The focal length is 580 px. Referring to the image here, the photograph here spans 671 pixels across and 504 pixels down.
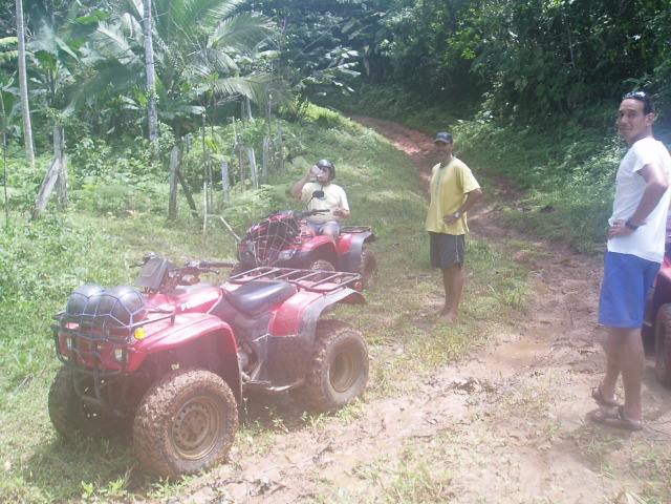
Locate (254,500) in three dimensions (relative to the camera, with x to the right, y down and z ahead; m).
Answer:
(-0.42, 1.29, 3.03)

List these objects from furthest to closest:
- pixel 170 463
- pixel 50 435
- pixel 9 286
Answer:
1. pixel 9 286
2. pixel 50 435
3. pixel 170 463

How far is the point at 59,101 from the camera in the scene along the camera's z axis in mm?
17781

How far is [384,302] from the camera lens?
6406mm

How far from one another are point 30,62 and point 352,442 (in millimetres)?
18270

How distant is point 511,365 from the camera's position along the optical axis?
4.73 m

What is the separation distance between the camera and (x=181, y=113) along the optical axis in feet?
53.2

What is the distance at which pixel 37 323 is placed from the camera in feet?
16.5

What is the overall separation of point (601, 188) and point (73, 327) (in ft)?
32.1

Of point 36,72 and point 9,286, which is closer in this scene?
point 9,286

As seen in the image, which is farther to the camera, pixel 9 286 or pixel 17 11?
pixel 17 11

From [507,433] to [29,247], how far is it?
5.21 meters

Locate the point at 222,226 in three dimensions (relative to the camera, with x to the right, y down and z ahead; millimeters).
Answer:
(-1789, -408, 9234)

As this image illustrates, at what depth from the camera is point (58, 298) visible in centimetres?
549

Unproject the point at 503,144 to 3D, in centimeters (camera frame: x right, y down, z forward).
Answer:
(479, -306, 1656)

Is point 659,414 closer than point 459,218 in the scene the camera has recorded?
Yes

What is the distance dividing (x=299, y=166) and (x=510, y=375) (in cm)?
1008

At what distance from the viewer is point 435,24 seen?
2366cm

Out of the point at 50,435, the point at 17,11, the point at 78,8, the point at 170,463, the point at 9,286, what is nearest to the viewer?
the point at 170,463

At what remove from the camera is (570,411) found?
12.5ft

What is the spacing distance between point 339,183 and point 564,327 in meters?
8.44

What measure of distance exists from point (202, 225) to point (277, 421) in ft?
18.5

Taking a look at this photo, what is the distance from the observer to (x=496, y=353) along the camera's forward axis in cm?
502
